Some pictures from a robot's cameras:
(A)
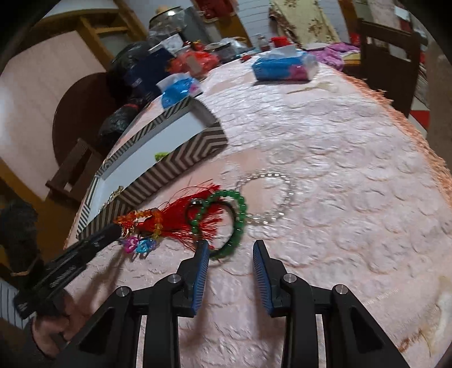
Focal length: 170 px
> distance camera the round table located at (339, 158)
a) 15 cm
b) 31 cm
a
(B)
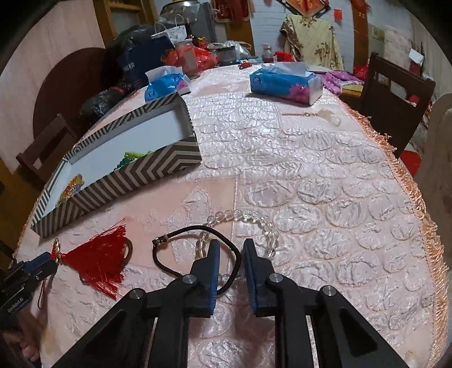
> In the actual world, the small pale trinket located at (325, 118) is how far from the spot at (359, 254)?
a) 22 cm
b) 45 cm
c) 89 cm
a
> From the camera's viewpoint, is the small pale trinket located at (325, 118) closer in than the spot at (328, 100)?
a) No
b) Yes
b
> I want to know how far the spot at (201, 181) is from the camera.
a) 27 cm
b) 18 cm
b
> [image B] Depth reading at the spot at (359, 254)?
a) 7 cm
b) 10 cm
b
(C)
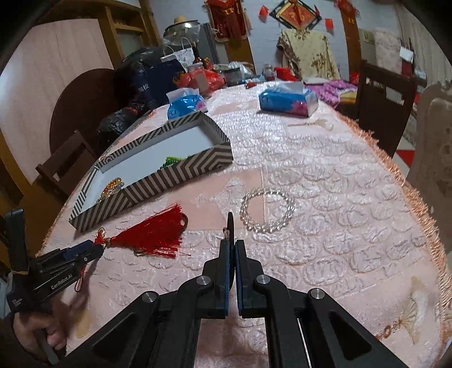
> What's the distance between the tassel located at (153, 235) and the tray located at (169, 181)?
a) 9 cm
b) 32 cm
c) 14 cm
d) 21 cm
a
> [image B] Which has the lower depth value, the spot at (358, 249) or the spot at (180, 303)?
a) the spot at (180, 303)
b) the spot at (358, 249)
a
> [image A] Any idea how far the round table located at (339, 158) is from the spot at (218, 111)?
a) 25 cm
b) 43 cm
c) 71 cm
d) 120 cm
a
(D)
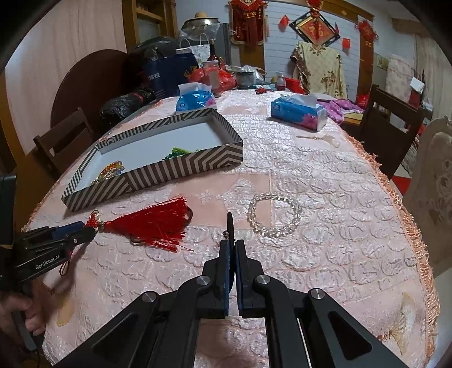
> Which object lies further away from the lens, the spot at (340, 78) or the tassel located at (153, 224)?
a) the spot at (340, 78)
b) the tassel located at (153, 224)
a
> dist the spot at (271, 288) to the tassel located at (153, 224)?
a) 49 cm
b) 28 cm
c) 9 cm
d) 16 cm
d
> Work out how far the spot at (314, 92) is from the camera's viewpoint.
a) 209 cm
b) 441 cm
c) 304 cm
a
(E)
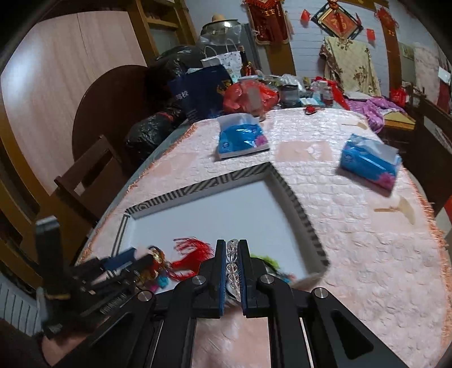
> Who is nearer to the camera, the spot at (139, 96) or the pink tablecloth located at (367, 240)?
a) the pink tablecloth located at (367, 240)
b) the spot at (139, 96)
a
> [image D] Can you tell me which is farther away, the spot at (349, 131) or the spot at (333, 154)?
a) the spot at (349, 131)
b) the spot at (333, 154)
a
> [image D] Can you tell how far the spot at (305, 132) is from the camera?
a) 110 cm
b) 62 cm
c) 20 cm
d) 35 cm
d
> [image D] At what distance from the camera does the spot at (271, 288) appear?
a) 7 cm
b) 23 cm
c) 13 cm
a
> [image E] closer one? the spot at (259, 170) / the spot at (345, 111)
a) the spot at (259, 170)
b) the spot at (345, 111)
a
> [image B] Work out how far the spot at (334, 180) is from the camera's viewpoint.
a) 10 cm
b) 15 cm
b
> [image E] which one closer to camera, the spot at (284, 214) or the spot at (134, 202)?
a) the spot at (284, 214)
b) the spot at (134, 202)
a
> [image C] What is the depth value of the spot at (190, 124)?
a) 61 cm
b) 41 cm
b
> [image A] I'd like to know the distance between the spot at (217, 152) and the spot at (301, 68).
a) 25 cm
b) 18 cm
a
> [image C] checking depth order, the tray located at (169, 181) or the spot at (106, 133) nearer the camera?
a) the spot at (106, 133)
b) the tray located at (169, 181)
b
